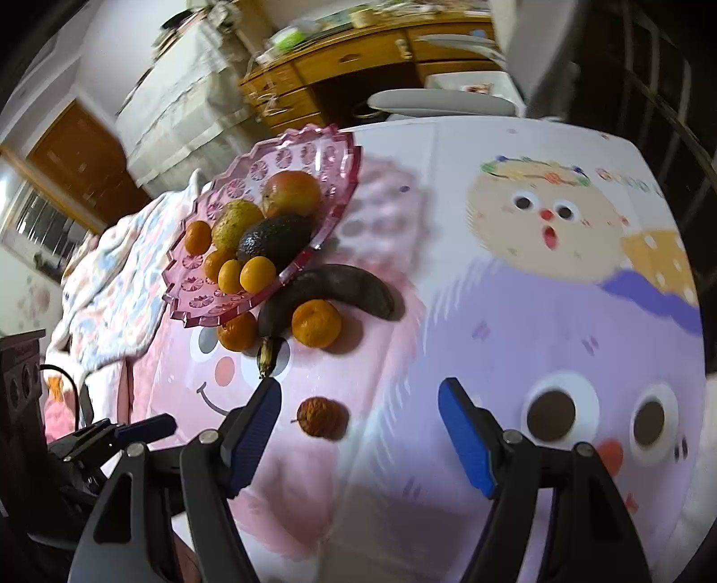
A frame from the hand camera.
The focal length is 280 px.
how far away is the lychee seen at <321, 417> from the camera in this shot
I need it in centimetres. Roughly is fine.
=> 19 centimetres
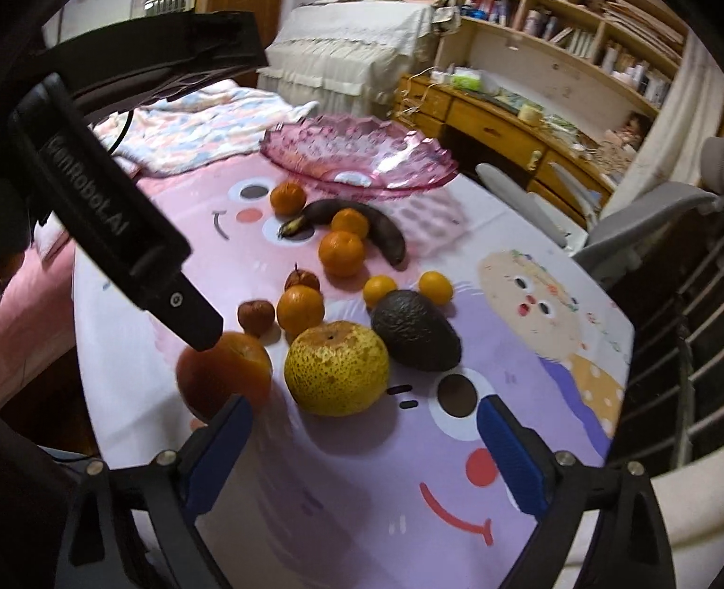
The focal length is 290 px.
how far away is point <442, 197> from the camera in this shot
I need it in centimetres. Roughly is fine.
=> 44 centimetres
